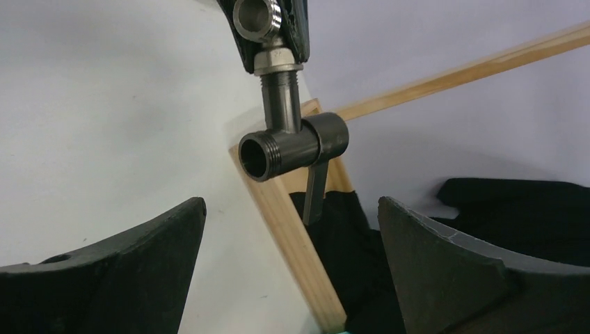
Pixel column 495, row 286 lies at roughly 0.063m from the camera.
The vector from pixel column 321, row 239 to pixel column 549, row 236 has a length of 0.367m.
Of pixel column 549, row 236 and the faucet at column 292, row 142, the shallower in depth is the faucet at column 292, row 142.
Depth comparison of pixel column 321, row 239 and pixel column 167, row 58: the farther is pixel column 321, row 239.
